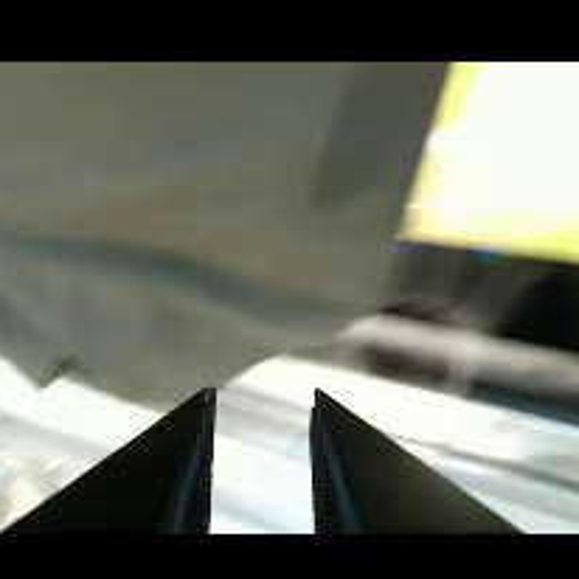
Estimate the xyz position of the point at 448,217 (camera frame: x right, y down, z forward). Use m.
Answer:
(0.057, -0.025, 0.238)

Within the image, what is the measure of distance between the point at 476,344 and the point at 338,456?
0.15m

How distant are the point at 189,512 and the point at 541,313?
0.546 ft

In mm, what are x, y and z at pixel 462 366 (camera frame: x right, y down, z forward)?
(73, 33, 277)

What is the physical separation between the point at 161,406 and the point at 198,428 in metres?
0.23

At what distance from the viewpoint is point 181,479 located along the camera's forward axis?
0.390 feet

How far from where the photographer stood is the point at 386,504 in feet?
0.34

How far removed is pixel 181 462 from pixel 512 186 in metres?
0.15

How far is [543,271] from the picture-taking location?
0.23m

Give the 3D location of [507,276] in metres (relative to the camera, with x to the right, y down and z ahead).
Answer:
(0.079, -0.004, 0.242)

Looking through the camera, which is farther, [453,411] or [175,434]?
[453,411]

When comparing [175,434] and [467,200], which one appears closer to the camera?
[175,434]

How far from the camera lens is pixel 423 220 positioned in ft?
0.80

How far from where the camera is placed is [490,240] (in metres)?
0.24

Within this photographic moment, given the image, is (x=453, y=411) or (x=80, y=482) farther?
(x=453, y=411)

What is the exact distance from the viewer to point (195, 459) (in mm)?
132

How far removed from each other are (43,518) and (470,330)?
20.3 centimetres

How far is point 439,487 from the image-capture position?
110 mm

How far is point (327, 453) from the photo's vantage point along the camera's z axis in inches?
5.47

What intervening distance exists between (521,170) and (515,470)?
15.3cm

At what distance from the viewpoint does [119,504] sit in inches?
3.89
